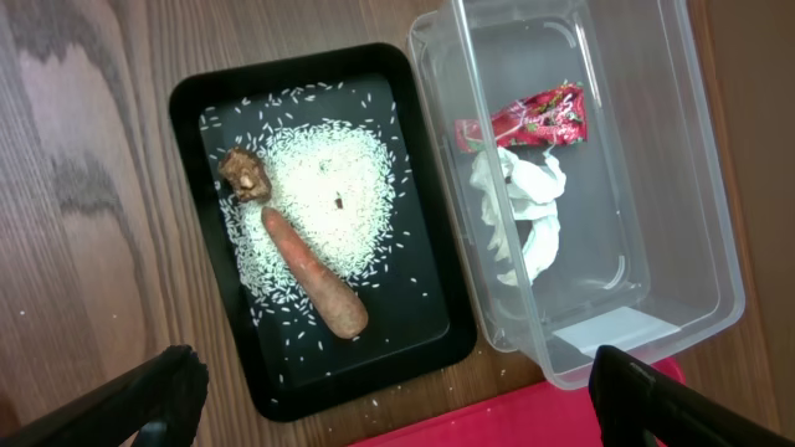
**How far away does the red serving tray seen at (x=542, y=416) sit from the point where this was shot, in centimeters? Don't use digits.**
Forty centimetres.

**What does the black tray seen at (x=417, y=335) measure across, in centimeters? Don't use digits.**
Twenty centimetres.

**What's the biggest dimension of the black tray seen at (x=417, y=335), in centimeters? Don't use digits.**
Twenty-eight centimetres.

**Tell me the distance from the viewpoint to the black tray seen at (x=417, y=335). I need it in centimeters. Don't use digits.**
Thirty-seven centimetres.

